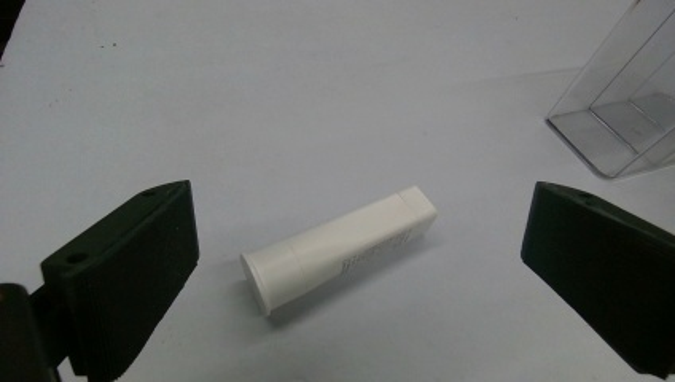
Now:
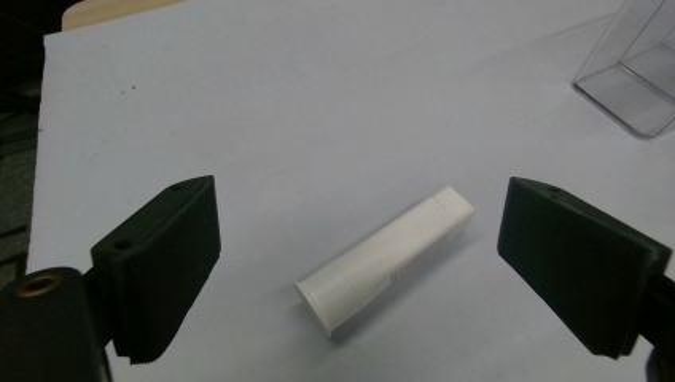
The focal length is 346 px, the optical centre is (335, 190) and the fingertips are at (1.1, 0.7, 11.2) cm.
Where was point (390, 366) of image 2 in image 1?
[327, 357]
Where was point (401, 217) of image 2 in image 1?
[364, 206]
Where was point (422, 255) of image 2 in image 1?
[378, 248]
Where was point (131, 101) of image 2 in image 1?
[109, 56]
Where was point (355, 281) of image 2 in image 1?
[305, 262]
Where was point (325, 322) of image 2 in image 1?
[266, 299]
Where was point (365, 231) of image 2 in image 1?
[326, 219]
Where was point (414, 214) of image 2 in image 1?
[377, 205]
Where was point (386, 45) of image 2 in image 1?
[377, 52]
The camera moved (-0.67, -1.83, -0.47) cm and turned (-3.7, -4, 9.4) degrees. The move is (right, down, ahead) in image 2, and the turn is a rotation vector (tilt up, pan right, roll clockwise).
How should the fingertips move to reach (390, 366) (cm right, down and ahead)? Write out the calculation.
Same point in image 1: (327, 357)
Lens distortion: small
With the camera's turn undone = (327, 357) rotated by (3.7, 4, -9.4) degrees = (376, 328)
Shift in y = 328 − 366 = -38 px
Pixels from centre = 328 − 190 = 138 px
Depth = (focal length × move down − pixels from centre × move ahead) ÷ shift = (346 × (-1.83) − 138 × (-0.47)) ÷ (-38) = (-633.18 − (-64.86)) ÷ (-38) = -568.32 ÷ (-38) = 15.0 cm
Right of the camera = (x − centre x) × depth ÷ focal length = (390 − 335) × 15.0 ÷ 346 = 2.4 cm
Down from the camera = (y − centre y) × depth ÷ focal length = (366 − 190) × 15.0 ÷ 346 = 7.6 cm
Offset = (right, down, depth) − fingertips = (2.4, 7.6, 15.0) − (1.1, 0.7, 11.2) = (1.3, 6.9, 3.8) cm
Between the fingers? no
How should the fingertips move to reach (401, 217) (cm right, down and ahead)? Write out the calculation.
Same point in image 1: (364, 206)
Lens distortion: small
With the camera's turn undone = (364, 206) rotated by (3.7, 4, -9.4) degrees = (389, 177)
Shift in y = 177 − 217 = -40 px
Pixels from centre = 177 − 190 = -13 px
Depth = (focal length × move down − pixels from centre × move ahead) ÷ shift = (346 × (-1.83) − (-13) × (-0.47)) ÷ (-40) = (-633.18 − 6.11) ÷ (-40) = -639.29 ÷ (-40) = 16.0 cm
Right of the camera = (x − centre x) × depth ÷ focal length = (401 − 335) × 16.0 ÷ 346 = 3.1 cm
Down from the camera = (y − centre y) × depth ÷ focal length = (217 − 190) × 16.0 ÷ 346 = 1.2 cm
Offset = (right, down, depth) − fingertips = (3.1, 1.2, 16.0) − (1.1, 0.7, 11.2) = (2.0, 0.5, 4.8) cm
Between the fingers? no
